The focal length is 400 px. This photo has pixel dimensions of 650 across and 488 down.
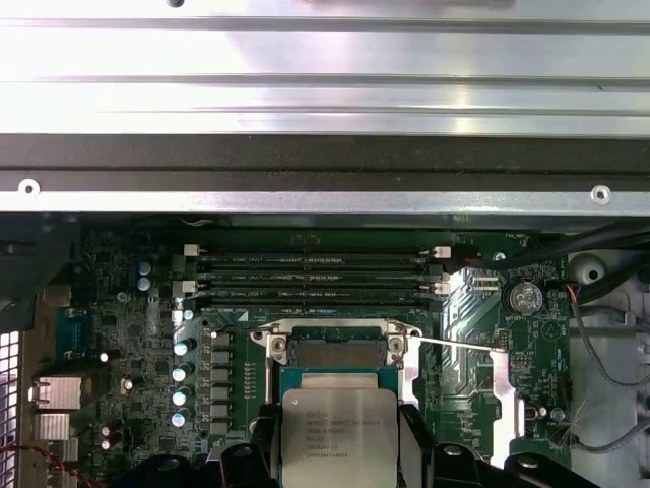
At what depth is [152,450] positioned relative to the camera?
0.779 ft

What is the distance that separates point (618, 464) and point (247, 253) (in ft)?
0.895

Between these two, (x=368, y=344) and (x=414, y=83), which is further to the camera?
(x=414, y=83)

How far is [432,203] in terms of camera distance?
0.316 ft

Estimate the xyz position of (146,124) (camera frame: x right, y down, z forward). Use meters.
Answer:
(-0.117, -0.082, 0.262)

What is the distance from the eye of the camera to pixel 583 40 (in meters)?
0.270

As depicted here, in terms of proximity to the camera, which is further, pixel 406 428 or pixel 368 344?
pixel 368 344

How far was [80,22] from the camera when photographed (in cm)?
26.5

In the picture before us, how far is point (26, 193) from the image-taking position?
0.095 metres

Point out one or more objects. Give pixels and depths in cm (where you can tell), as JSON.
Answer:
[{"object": "thin wire lever", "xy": [462, 345]}, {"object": "cpu", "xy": [335, 425], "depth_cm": 14.2}]

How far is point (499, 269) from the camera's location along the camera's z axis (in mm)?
229

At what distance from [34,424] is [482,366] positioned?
253 millimetres

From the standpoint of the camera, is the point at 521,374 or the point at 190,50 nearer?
the point at 521,374

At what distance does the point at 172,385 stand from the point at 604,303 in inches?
11.10

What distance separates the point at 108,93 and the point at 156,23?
56 mm

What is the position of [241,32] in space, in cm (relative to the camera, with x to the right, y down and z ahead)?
(-5.6, -14.5, 26.7)

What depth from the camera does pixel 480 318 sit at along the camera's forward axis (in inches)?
9.59

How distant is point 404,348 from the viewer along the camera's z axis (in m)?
0.234
